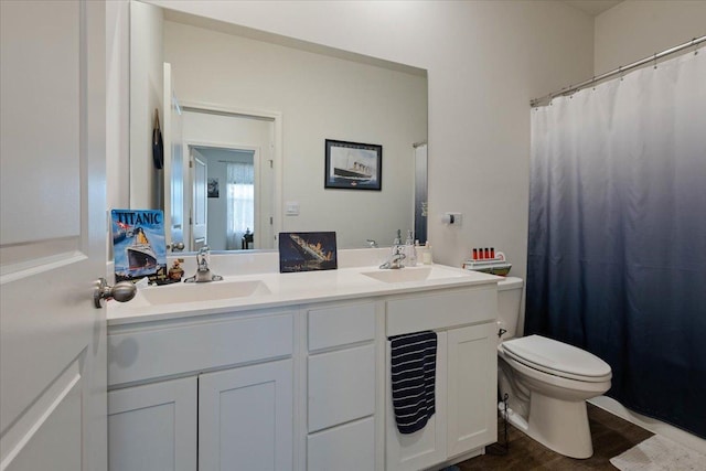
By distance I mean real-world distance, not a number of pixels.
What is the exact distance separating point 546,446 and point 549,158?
1.75m

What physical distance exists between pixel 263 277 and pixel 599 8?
311 centimetres

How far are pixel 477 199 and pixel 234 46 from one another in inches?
64.4

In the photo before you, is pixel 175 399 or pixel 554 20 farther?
pixel 554 20

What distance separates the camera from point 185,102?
1.44 metres

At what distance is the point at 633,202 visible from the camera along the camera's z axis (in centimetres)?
181

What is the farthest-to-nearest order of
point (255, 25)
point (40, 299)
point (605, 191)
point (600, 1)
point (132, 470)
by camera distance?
point (600, 1)
point (605, 191)
point (255, 25)
point (132, 470)
point (40, 299)

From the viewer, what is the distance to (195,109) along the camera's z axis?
1453 millimetres

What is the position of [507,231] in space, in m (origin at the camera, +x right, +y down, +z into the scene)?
(1.09, -0.03, 2.25)

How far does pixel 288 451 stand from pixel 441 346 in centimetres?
71

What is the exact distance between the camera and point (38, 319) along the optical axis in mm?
449

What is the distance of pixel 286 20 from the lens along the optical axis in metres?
1.56

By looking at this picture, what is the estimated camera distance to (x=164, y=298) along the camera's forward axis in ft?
4.02

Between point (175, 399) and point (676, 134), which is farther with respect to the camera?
point (676, 134)

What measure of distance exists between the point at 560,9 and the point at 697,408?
2.65 meters

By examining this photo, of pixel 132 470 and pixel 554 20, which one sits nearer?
pixel 132 470

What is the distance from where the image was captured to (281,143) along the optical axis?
5.31ft

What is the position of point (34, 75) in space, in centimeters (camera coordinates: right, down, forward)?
(-44, -22, 44)

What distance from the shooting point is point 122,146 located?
129 centimetres

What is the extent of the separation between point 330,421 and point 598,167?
6.87 feet

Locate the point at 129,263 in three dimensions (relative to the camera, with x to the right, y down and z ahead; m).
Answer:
(-0.84, 0.10, 1.21)

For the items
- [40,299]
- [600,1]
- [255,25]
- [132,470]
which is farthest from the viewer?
[600,1]

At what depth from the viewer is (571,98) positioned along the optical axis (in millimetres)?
2096
